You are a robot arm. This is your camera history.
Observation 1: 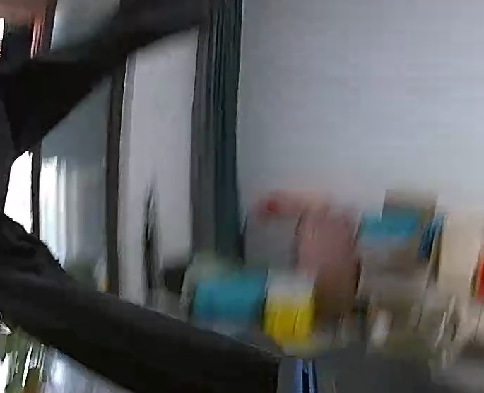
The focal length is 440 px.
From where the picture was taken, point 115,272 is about 2.91 m away.
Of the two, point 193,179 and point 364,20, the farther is point 193,179.
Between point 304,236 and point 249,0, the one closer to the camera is point 304,236.
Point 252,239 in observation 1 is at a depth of 3.31 m.
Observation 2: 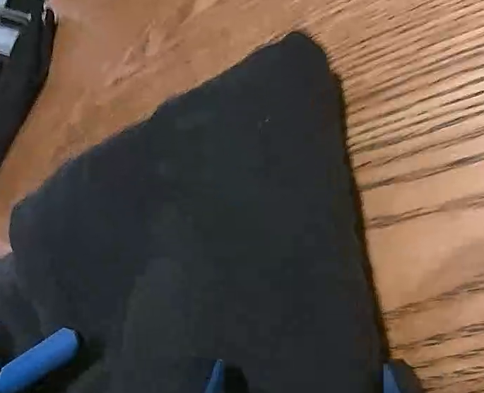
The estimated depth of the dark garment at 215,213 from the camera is 0.16 m.
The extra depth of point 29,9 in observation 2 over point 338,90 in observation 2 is 2.26 m.
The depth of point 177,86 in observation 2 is 0.25 m.
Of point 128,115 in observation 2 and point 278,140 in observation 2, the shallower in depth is point 278,140 in observation 2.
